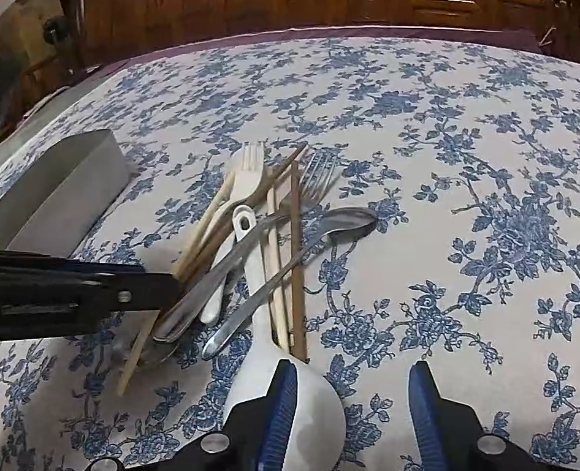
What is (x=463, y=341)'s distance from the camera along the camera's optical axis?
167mm

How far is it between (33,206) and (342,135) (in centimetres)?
34.4

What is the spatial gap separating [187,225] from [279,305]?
4.57 inches

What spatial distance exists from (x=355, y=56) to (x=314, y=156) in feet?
0.917

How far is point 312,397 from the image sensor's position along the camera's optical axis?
14.9cm

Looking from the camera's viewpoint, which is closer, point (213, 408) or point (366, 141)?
point (213, 408)

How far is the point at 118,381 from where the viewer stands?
0.638ft

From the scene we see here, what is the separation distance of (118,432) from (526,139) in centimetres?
37.9

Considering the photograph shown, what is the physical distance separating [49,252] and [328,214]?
23.4 cm

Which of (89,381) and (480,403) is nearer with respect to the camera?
(480,403)

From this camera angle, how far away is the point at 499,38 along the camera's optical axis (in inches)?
33.33

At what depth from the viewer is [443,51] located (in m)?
0.481

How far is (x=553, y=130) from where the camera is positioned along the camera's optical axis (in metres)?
0.290

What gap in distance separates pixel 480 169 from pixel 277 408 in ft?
0.811

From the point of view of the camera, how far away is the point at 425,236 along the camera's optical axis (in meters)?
0.223

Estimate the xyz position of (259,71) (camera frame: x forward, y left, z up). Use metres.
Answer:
(0.518, 0.052, 0.240)

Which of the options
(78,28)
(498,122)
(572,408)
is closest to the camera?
(572,408)

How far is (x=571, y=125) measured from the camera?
11.52 inches

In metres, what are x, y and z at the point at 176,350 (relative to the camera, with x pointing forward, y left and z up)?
(0.202, 0.067, -0.063)

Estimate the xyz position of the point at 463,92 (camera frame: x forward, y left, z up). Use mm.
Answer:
(367, -185, 166)

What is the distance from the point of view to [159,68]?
2.311 feet

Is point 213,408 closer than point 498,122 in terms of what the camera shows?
Yes

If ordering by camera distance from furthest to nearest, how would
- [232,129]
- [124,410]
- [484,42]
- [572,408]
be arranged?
1. [484,42]
2. [232,129]
3. [124,410]
4. [572,408]
